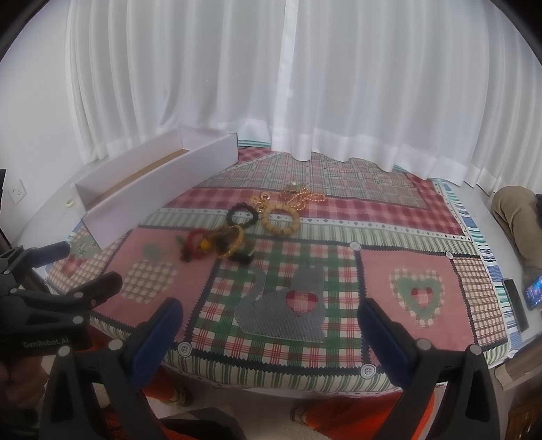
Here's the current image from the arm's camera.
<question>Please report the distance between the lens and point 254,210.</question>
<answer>Around 18.3 in.</answer>
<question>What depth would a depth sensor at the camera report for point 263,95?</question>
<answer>Around 26.7 in.</answer>
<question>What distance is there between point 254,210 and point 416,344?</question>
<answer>Around 16.6 in.</answer>
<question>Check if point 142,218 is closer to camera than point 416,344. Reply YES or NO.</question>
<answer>NO.</answer>
